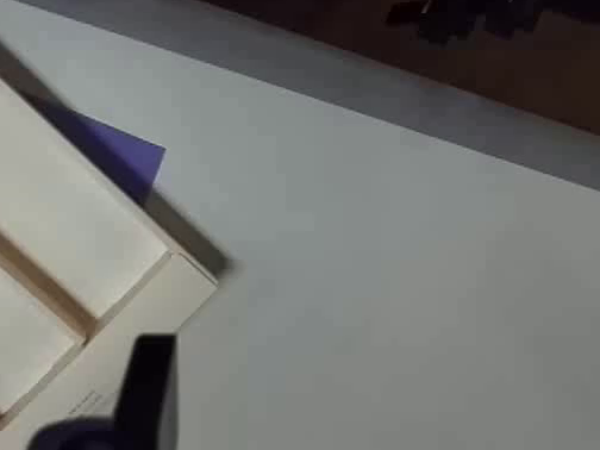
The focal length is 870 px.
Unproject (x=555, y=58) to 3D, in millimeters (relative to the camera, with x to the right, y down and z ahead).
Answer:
(399, -259, 1414)

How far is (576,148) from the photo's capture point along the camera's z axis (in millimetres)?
618

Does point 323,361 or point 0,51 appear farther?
point 323,361

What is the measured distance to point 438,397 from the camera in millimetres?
636

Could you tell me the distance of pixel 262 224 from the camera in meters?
0.586

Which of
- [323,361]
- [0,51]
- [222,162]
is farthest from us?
[323,361]

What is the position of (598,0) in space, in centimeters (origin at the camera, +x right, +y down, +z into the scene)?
(20.1, -15.1, 61.5)

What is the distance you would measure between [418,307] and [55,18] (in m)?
0.309

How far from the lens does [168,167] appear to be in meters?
0.567

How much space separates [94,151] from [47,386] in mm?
159

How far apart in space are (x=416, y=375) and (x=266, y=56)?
249 mm

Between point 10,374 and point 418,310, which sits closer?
point 10,374

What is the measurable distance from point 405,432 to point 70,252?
27.4 centimetres

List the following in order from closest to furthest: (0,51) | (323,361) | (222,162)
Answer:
(0,51)
(222,162)
(323,361)

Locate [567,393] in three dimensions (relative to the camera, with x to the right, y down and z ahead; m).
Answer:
(0.197, 0.125, 0.652)

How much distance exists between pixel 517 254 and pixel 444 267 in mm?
52

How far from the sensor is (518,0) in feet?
1.667

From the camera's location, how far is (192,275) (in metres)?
0.570

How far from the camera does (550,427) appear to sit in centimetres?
65.6

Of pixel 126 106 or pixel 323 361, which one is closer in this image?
pixel 126 106

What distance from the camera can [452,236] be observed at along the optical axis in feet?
1.998

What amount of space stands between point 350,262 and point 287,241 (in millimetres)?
47

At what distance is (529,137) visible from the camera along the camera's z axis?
1.991 feet
